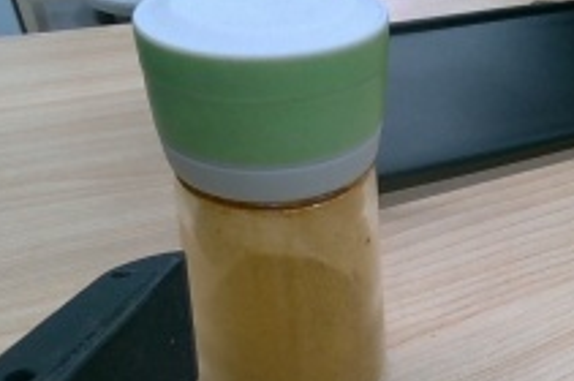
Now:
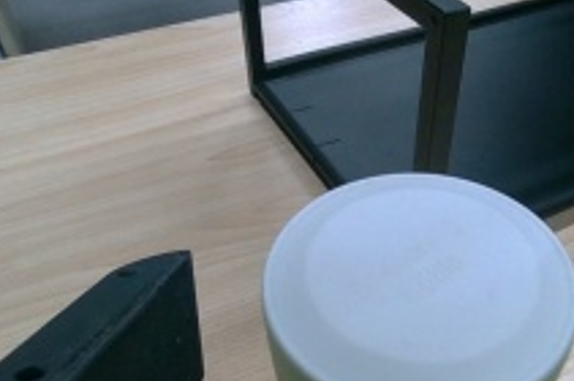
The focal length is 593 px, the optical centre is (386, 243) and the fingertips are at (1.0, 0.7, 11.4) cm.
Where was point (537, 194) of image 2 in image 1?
[485, 145]
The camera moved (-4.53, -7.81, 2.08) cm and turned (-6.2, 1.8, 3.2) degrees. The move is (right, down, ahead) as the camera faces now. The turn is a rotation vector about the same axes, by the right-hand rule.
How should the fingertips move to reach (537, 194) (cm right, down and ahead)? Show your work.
Same point in image 1: (485, 145)
Lens distortion: small
With the camera's turn undone = (485, 145) rotated by (6.2, -1.8, -3.2) degrees = (461, 73)
Parallax in y = 73 − 194 = -121 px
Pixels from centre = 73 − 243 = -170 px
Depth = (focal length × move down − pixels from centre × move ahead) ÷ parallax = (593 × (-7.81) − (-170) × 2.08) ÷ (-121) = (-4631.33 − (-353.6)) ÷ (-121) = -4277.73 ÷ (-121) = 35.4 cm
Right of the camera = (x − centre x) × depth ÷ focal length = (537 − 386) × 35.4 ÷ 593 = 9.0 cm
Down from the camera = (y − centre y) × depth ÷ focal length = (194 − 243) × 35.4 ÷ 593 = -2.9 cm
Offset = (right, down, depth) − fingertips = (9.0, -2.9, 35.4) − (1.0, 0.7, 11.4) = (8.0, -3.6, 24.0) cm
Between the fingers? no
